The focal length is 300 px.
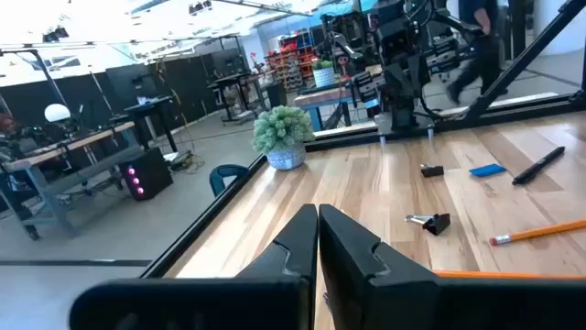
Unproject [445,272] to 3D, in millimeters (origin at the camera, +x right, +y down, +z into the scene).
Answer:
(159, 111, 312)

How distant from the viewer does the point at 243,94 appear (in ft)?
15.848

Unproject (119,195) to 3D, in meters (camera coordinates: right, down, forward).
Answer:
(-2.114, 0.339, 3.552)

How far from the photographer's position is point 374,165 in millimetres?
606

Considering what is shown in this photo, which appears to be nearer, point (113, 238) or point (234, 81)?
point (113, 238)

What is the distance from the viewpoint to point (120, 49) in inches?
163.98

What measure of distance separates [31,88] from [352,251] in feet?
13.554

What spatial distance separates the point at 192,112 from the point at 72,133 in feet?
7.431

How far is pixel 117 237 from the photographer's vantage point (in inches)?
99.83

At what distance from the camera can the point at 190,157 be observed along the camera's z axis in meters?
4.247

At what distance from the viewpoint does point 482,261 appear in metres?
0.314

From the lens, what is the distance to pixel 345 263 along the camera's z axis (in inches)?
2.87

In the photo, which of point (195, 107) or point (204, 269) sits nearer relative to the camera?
point (204, 269)

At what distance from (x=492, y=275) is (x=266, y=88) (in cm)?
471.9

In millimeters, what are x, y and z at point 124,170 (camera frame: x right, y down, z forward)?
(-1761, 25, 3039)

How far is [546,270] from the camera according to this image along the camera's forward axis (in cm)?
28.4

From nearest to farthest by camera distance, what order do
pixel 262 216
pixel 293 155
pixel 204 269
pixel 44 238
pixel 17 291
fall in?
pixel 204 269 < pixel 262 216 < pixel 293 155 < pixel 17 291 < pixel 44 238

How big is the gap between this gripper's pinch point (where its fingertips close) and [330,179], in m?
0.498

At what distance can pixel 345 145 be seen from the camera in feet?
2.500

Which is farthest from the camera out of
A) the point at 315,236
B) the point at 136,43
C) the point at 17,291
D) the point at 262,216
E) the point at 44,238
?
the point at 136,43

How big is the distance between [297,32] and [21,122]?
361.8 cm

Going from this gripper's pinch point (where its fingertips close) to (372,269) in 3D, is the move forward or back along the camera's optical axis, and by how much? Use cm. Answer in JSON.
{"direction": "back", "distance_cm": 4.8}

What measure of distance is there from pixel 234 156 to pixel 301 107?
2254 millimetres

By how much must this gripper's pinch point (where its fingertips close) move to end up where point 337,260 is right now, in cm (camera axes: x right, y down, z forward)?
(0.1, 0.6, -2.9)

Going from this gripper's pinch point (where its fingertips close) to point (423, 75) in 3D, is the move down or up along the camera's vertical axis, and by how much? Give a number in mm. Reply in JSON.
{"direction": "up", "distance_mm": 199}

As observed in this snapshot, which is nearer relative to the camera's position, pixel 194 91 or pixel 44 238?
pixel 44 238

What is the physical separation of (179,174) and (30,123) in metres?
1.542
